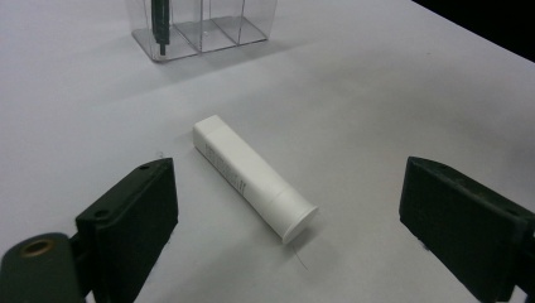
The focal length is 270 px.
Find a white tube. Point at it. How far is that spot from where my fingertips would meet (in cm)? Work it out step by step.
Where the fingertips would meet: at (292, 167), depth ≈ 11.2 cm
White tube: at (252, 186), depth ≈ 14.9 cm
Ahead = object depth - fingertip depth = 14.9 - 11.2 = 3.7 cm
Right of the fingertips ≈ -1.8 cm
Down from the fingertips ≈ 1.2 cm
Straight-line distance = sqrt(ahead^2 + right^2 + down^2) = sqrt(3.7^2 + (-1.8)^2 + 1.2^2) = 4.3 cm
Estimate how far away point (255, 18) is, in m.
0.260
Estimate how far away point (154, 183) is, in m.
0.079
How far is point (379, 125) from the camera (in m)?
0.235
